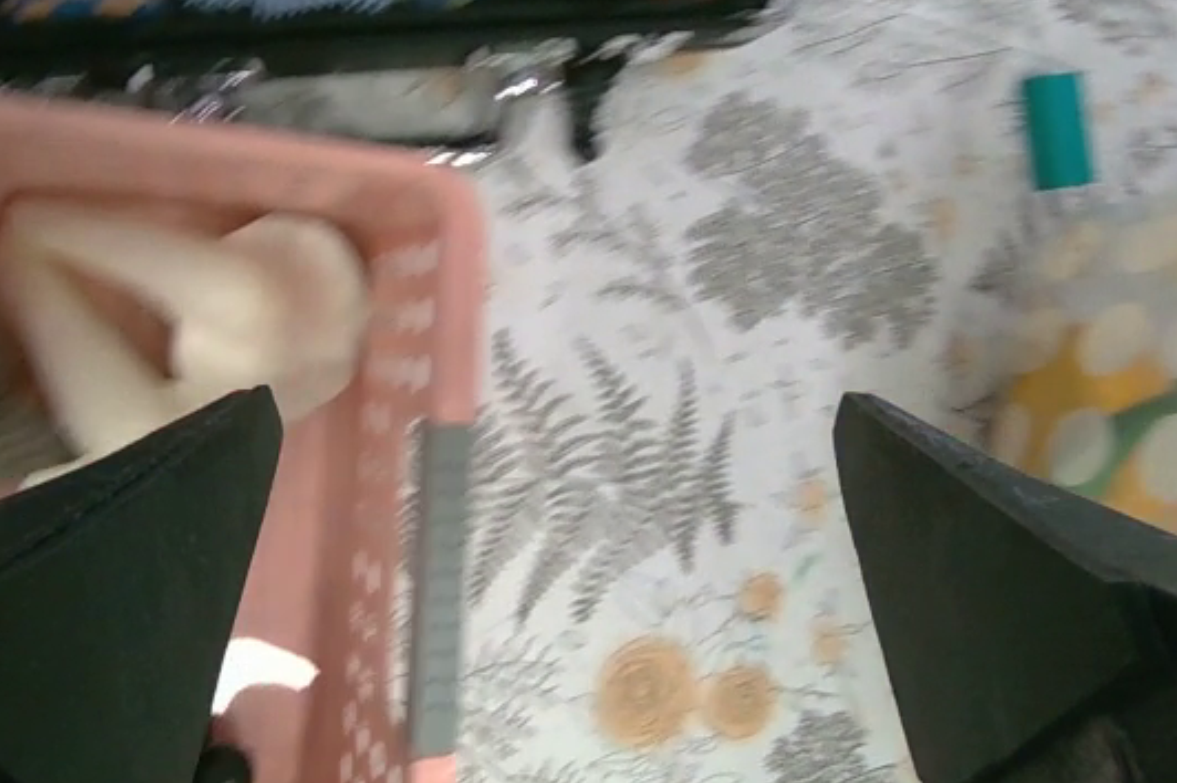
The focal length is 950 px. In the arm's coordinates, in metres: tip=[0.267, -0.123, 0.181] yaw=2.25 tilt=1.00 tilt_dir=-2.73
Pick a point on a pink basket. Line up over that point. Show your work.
Pink basket: at (350, 737)
Where the gripper would land: (394, 392)
Gap right in the picture ≈ -0.004 m
Gap up in the picture ≈ -0.098 m
Picture right, in the arm's axes = (cos(yaw), sin(yaw)) = (cos(2.25), sin(2.25)) = (-0.628, 0.778)
Picture up, in the arm's axes = (-sin(yaw), cos(yaw)) = (-0.778, -0.628)
Move = gap right × picture right + gap up × picture up = -0.004 × (-0.628, 0.778) + (-0.098) × (-0.778, -0.628) = (0.079, 0.058) m
New position = tip + move = (0.267, -0.123) + (0.079, 0.058) = (0.346, -0.065) m
Length of the move = √(0.079² + 0.058²) = 0.098 m
Lined up before moving (within 0.02 m)? 0.098 ≥ 0.02, so no
